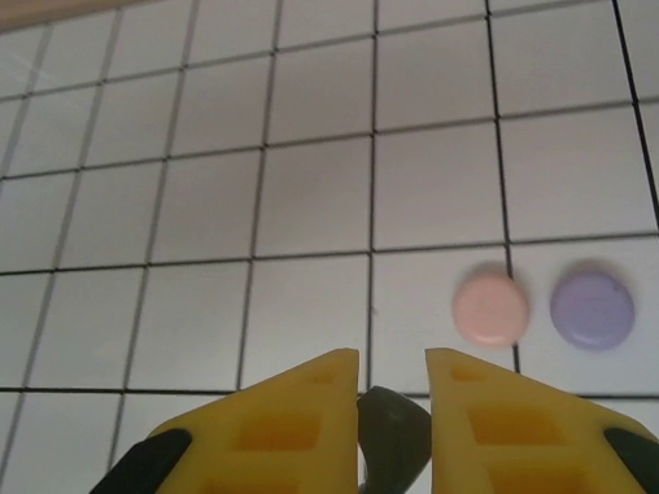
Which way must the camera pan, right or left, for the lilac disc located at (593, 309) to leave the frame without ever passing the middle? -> Left.
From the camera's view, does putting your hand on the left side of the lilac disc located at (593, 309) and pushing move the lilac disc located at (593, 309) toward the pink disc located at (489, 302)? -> No.
